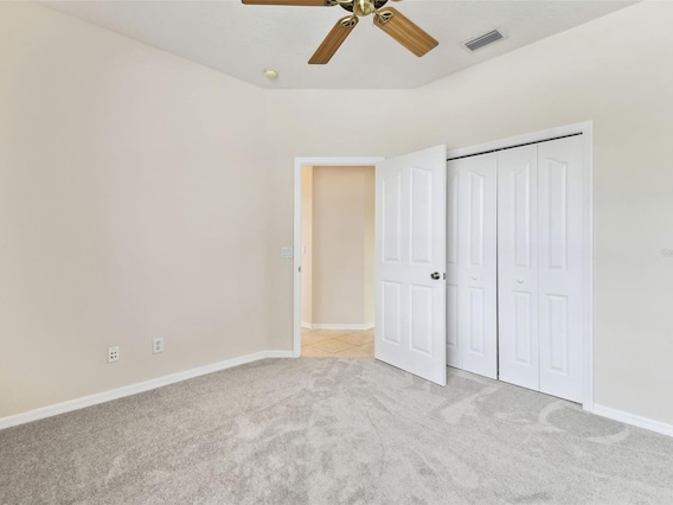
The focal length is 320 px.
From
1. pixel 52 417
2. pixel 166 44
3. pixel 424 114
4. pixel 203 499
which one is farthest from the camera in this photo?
pixel 424 114

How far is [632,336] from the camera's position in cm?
223

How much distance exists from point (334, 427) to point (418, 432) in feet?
1.72

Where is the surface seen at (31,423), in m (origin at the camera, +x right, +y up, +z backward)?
(-2.02, -1.13, -2.07)

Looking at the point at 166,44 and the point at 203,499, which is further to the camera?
the point at 166,44

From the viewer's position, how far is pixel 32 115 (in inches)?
82.8

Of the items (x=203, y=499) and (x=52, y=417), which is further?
(x=52, y=417)

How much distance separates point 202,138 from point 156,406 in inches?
89.2

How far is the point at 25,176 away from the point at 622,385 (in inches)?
167

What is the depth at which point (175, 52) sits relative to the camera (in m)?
2.71

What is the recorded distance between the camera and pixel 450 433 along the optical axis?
204 centimetres

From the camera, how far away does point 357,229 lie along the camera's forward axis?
4686 millimetres

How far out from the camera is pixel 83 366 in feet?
7.59

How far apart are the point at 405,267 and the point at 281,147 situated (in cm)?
178

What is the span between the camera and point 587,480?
1.66m

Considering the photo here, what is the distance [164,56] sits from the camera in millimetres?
2690

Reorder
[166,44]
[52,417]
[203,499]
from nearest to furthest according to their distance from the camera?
[203,499], [52,417], [166,44]

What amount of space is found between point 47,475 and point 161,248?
5.30ft

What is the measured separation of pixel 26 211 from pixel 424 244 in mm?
2977

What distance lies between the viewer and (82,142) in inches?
90.5

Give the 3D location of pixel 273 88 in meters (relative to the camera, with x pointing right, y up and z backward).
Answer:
(-0.66, 1.70, -3.34)

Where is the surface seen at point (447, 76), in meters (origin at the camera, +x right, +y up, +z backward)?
(1.04, 1.67, -3.13)

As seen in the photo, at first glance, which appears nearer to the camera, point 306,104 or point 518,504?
point 518,504
